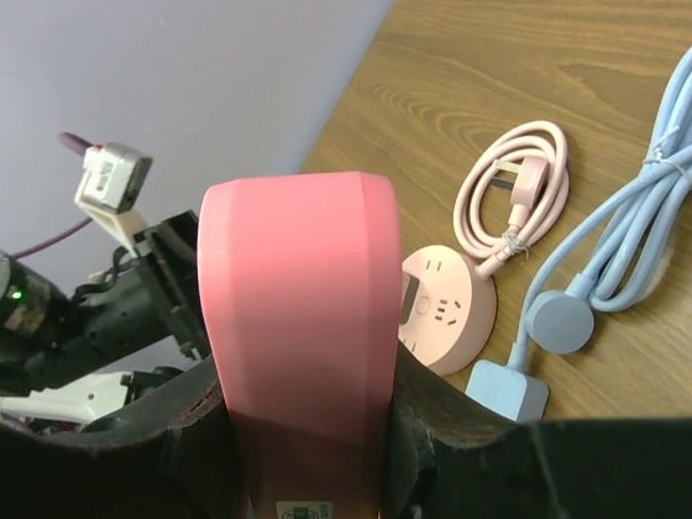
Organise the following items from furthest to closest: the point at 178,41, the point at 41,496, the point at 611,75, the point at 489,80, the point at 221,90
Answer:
the point at 221,90
the point at 178,41
the point at 489,80
the point at 611,75
the point at 41,496

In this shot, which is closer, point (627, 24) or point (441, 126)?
point (627, 24)

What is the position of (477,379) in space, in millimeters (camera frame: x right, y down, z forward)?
(86, 79, 319)

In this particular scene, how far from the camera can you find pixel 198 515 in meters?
0.074

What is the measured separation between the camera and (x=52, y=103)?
25.51 inches

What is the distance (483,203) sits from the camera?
0.406 m

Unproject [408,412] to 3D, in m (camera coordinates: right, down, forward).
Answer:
(0.010, 0.025, 0.079)

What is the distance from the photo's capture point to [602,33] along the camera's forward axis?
1.198 feet

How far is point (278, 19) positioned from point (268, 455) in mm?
707

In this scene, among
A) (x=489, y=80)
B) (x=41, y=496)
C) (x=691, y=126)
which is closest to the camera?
(x=41, y=496)

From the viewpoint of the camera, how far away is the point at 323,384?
0.083 meters

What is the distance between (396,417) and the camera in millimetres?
82

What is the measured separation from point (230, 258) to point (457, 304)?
300mm

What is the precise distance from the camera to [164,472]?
0.060 metres

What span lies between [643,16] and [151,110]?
1.967 ft

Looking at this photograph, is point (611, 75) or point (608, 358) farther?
point (611, 75)

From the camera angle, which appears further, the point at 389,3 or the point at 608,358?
the point at 389,3

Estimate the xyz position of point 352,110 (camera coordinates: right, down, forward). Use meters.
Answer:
(0.009, -0.200, 0.659)

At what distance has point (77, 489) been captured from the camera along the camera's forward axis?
46 millimetres

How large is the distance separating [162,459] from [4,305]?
0.279 meters

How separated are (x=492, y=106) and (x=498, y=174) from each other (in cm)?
7.3

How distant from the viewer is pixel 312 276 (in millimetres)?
74

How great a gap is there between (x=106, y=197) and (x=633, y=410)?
0.334m
